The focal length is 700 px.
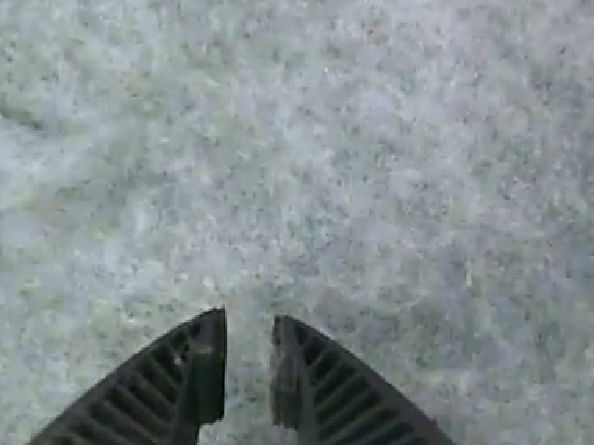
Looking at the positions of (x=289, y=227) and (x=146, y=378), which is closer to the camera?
(x=146, y=378)

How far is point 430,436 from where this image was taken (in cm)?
9.9

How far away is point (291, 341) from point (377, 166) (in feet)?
0.15

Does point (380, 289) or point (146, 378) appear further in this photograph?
point (380, 289)

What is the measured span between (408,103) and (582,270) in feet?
0.17

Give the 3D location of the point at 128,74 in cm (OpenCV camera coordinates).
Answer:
(-3.4, -3.0, 14.4)

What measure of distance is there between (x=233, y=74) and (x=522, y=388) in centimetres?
8.8

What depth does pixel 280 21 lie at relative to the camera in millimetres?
149

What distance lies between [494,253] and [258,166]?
0.05 metres

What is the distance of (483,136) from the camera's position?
0.15 metres

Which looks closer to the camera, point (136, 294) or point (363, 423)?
point (363, 423)

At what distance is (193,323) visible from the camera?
12.1 centimetres

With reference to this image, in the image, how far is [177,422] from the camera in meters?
0.10

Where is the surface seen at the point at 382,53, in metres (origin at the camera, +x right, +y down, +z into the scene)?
(0.018, -0.036, 0.150)

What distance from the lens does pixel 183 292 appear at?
0.461ft

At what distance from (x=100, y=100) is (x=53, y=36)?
16mm

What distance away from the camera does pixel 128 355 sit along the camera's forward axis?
139mm

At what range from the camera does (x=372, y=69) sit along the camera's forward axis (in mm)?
150

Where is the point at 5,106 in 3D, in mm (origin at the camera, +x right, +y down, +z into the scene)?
(-57, -23, 140)

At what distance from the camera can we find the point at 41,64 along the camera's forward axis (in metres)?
0.14

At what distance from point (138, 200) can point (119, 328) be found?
1.01 inches
